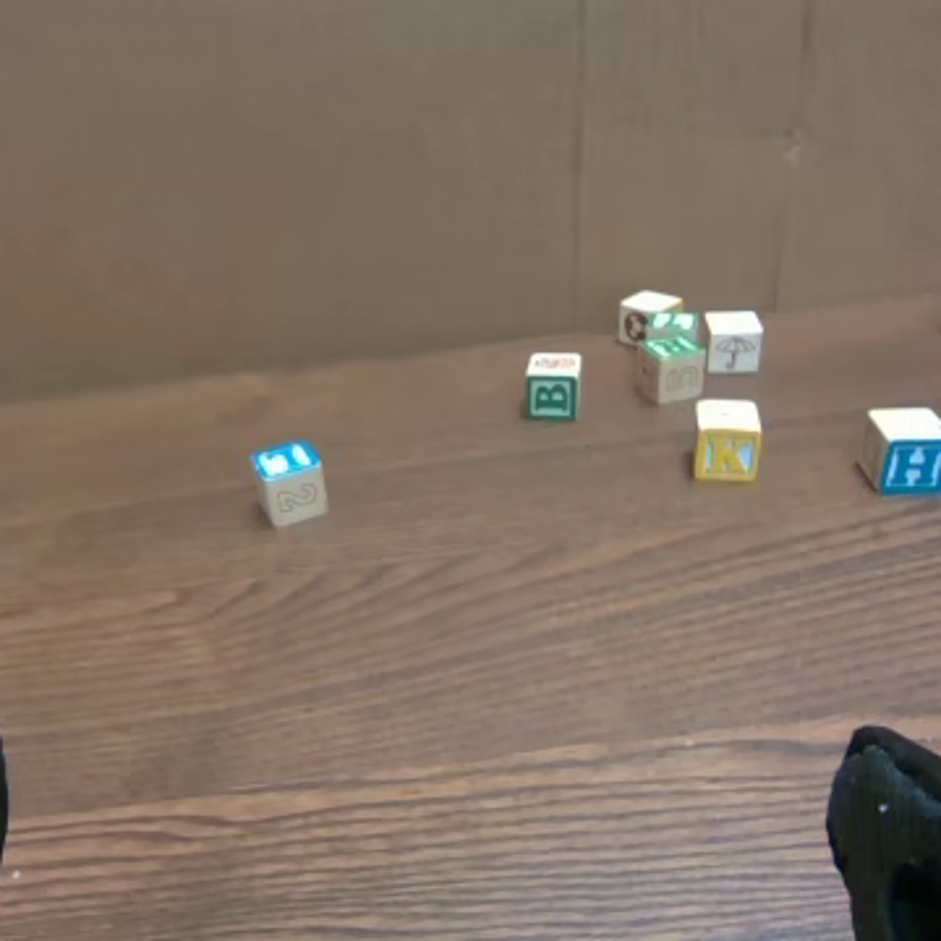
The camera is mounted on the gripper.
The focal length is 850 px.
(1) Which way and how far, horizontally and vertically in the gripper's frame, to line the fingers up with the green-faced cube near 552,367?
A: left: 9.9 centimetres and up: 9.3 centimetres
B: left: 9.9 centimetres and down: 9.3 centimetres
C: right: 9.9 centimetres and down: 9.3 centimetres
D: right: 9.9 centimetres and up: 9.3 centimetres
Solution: C
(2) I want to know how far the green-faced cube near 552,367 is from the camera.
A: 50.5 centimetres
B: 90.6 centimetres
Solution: A
